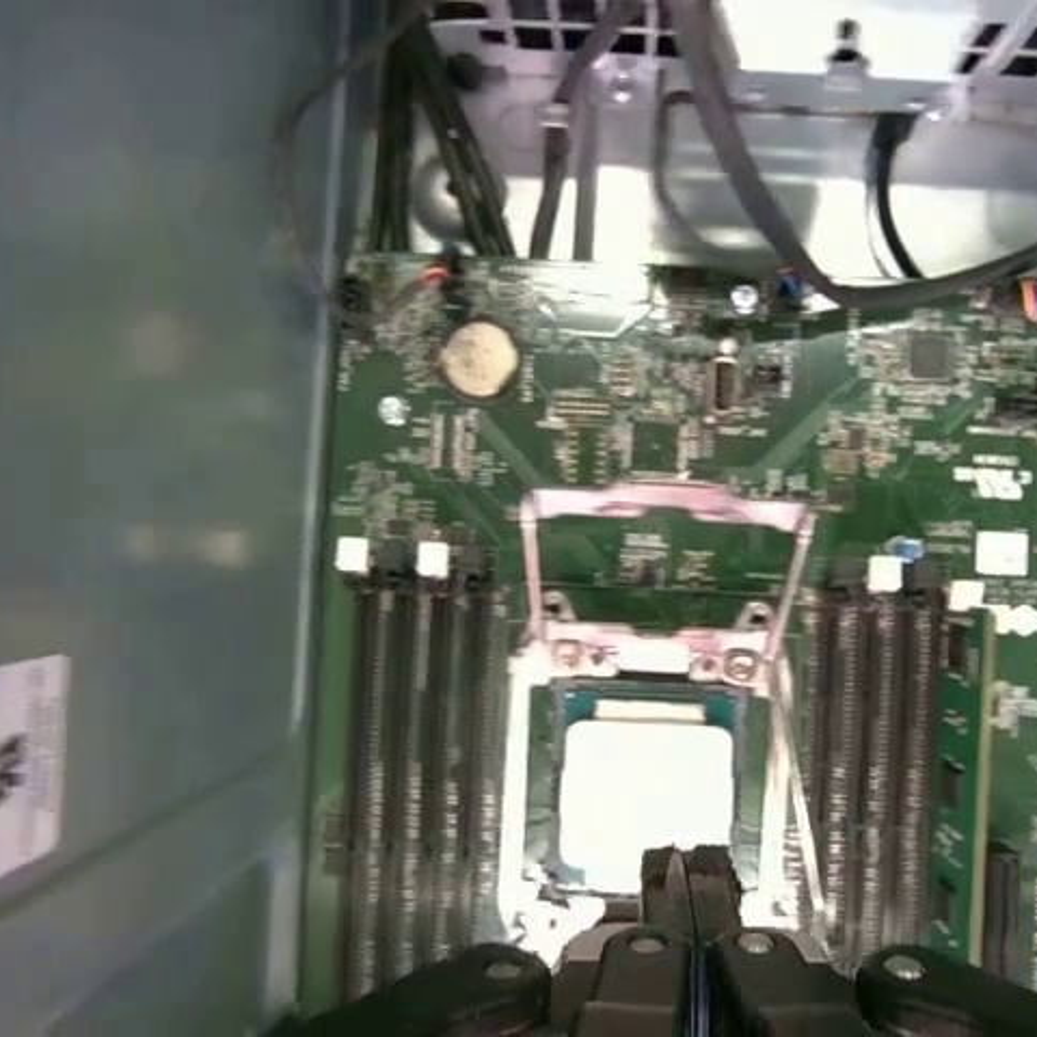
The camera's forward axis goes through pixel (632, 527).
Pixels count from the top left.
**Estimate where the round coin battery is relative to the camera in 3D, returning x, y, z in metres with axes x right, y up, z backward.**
(-0.042, 0.045, -0.229)

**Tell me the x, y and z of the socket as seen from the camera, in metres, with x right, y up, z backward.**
(-0.030, -0.074, -0.229)

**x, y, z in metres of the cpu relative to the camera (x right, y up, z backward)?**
(0.003, -0.068, -0.224)

